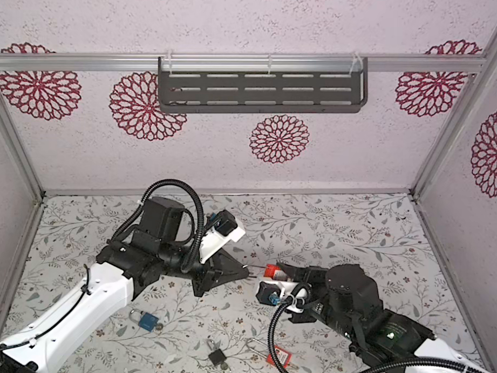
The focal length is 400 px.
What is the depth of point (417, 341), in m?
0.548
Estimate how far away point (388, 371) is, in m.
0.561
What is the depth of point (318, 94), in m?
0.950
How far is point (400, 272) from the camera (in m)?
1.061
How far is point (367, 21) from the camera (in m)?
0.892
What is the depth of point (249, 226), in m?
1.160
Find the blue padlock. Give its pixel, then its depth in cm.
(148, 321), 95.7 cm
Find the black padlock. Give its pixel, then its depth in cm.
(217, 355), 90.7 cm
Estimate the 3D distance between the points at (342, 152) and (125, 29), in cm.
68.2
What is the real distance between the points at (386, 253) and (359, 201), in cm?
19.9
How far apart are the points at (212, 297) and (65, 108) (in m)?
0.623
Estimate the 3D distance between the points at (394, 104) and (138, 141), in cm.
70.0
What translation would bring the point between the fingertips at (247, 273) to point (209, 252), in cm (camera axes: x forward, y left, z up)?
-6.7, 7.0, 4.2
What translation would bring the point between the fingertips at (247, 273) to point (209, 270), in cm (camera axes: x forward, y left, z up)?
-8.2, 7.0, 1.4
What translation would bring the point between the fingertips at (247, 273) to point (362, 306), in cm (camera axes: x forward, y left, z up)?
-17.7, -14.6, -2.8
